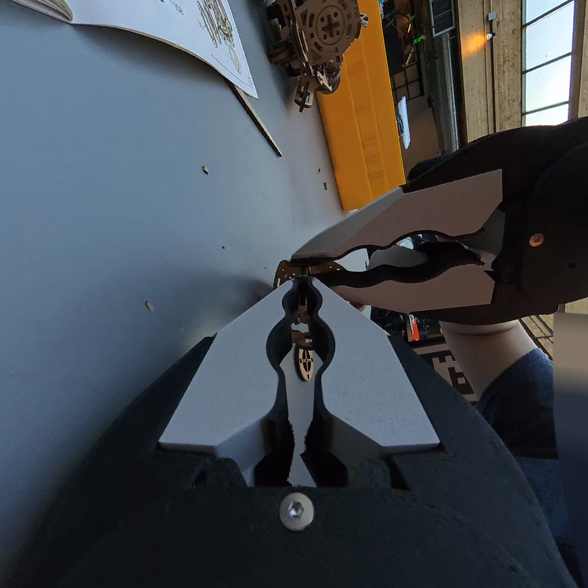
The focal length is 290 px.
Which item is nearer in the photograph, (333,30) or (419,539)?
(419,539)

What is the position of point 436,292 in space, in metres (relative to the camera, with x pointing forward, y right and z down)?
(0.150, 0.075, 0.000)

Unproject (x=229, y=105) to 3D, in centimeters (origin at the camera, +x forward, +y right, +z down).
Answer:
(18.1, -3.7, -11.0)

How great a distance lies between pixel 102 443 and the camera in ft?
0.21

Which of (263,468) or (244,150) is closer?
(263,468)

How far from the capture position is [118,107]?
10.4 cm

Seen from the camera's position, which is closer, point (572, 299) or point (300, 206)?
point (572, 299)

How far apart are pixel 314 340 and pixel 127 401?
62mm

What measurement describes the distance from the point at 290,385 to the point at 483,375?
311mm

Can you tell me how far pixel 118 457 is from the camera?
0.204ft

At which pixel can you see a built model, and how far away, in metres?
[319,27], 0.262 metres

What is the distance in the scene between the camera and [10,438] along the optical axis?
0.06 m

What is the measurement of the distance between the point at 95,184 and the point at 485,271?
16.9 cm

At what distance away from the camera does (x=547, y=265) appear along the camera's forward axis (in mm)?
134

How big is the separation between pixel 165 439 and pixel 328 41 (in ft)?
1.08

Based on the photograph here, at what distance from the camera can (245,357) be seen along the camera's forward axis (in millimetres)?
87

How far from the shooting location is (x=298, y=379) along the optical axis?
0.20 meters

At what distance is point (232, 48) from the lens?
0.20m
